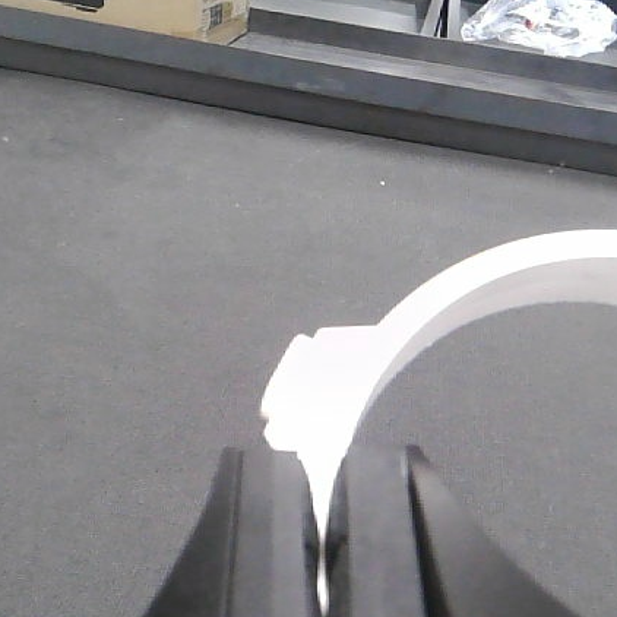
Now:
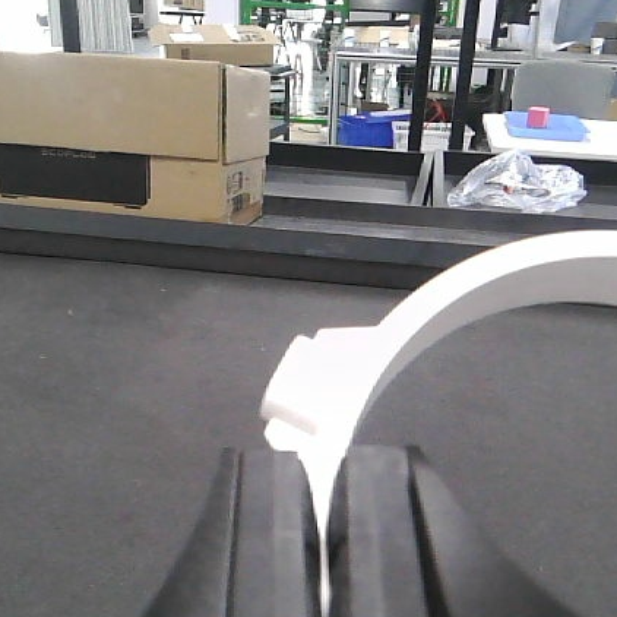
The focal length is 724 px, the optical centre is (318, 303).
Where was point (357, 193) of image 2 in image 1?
[358, 15]
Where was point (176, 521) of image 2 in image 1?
[120, 422]
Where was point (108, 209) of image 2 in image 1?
[56, 10]
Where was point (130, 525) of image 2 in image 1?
[63, 425]
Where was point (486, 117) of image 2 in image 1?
out of view
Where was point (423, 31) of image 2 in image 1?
out of view
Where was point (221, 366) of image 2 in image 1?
[187, 223]
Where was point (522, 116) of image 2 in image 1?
out of view
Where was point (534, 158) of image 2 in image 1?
out of view
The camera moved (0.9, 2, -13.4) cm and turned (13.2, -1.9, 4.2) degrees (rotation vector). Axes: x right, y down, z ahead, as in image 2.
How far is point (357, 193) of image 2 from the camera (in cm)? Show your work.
In image 1: (358, 15)
Lens distortion: small
Corrected for the turn = (358, 15) rotated by (-13.2, 1.9, -4.2) degrees = (365, 192)
Shift in x = 365 - 357 = 8 px, too small to triangulate
Depth ~ 174.5 cm
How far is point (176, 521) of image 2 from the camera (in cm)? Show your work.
In image 1: (120, 422)
Lens distortion: small
Corrected for the turn = (120, 422) rotated by (-13.2, 1.9, -4.2) degrees = (149, 616)
Shift in y = 616 - 521 = 95 px
Pixels from centre = 616 - 303 = 313 px
Depth = (focal length * move down - pixels from centre * move ahead) / shift = (724 * 2 - 313 * (-13.4)) / 95 = (1448 - (-4194.2)) / 95 = 5642.2 / 95 = 59.4 cm
